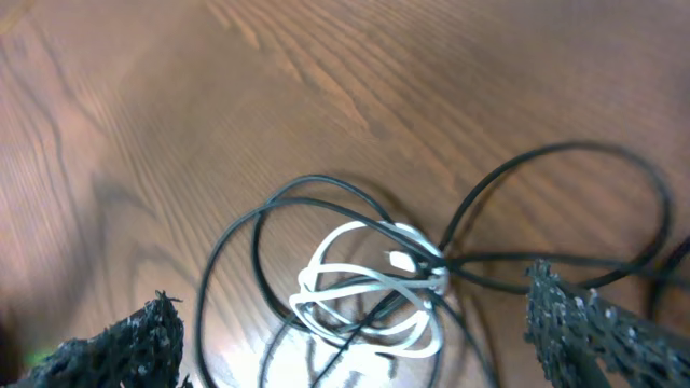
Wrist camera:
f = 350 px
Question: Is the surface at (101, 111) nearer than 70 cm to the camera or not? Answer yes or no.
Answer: Yes

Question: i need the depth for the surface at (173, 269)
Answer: I'd estimate 29.2 cm.

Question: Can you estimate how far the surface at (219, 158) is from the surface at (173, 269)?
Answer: approx 10.3 cm

